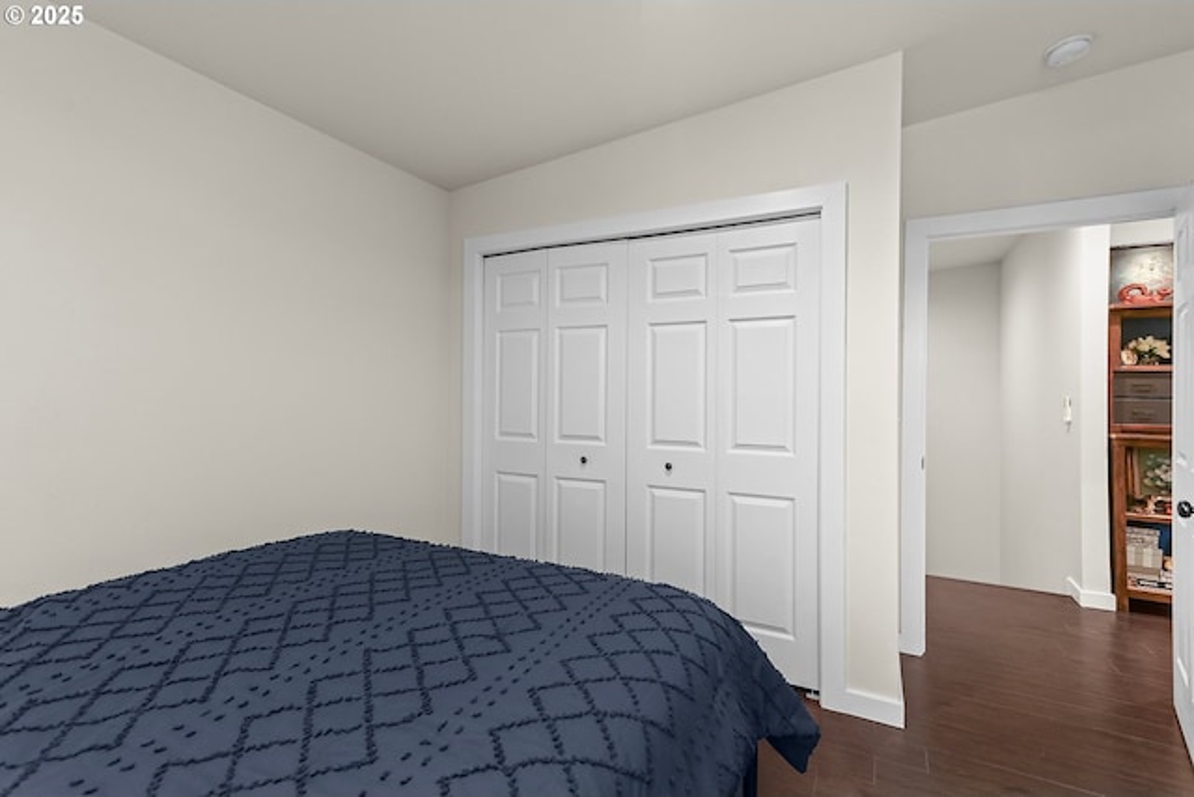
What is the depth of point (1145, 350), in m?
3.660
